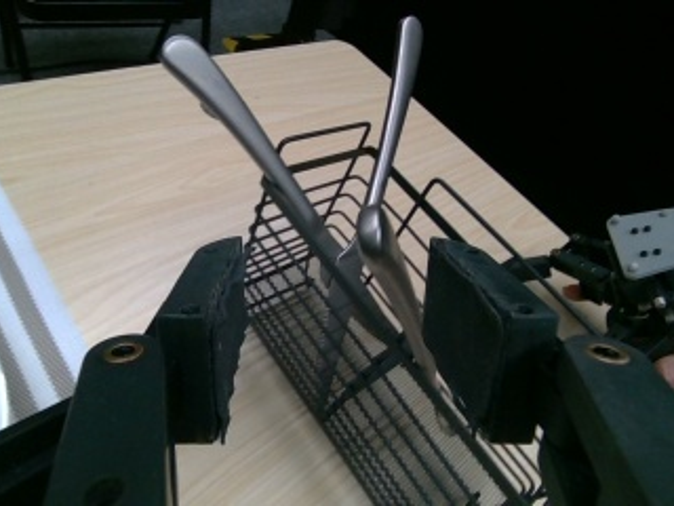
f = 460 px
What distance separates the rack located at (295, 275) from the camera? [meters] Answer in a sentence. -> Seen from the camera, the rack located at (295, 275) lies at a depth of 0.355 m.
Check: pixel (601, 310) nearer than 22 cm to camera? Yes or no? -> No.
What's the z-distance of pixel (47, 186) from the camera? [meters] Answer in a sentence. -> Looking through the camera, pixel (47, 186) is about 0.329 m away.
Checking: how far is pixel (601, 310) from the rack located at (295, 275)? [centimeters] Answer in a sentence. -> Between pixel (601, 310) and the rack located at (295, 275), the distance is 29.5 cm.
